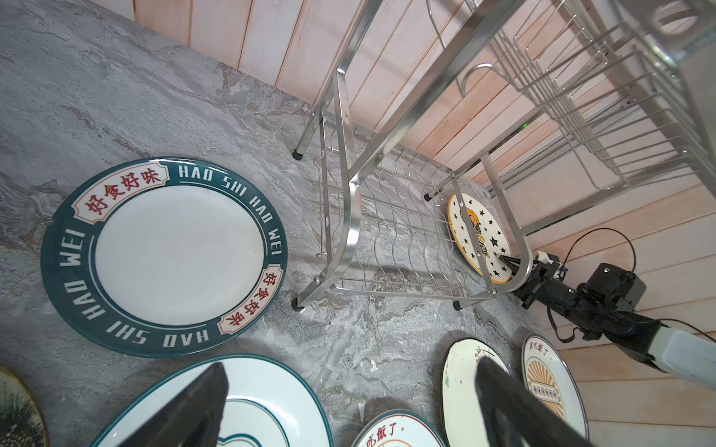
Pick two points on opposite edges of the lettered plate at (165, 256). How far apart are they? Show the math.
Physical span ≈ 18.9 cm
Edge pixels: (164, 158), (164, 357)
Span in pixels = 357 − 158 = 199 px
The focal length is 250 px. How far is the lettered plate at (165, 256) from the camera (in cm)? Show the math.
Distance from the camera = focal length × physical span ÷ span in pixels = 250 × 18.9 ÷ 199 = 23.7 cm
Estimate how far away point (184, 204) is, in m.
0.280
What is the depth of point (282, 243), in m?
0.305
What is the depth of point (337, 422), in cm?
27.5
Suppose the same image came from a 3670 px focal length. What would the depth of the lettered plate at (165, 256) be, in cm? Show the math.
Distance from the camera = focal length × physical span ÷ span in pixels = 3670 × 18.9 ÷ 199 = 348.6 cm
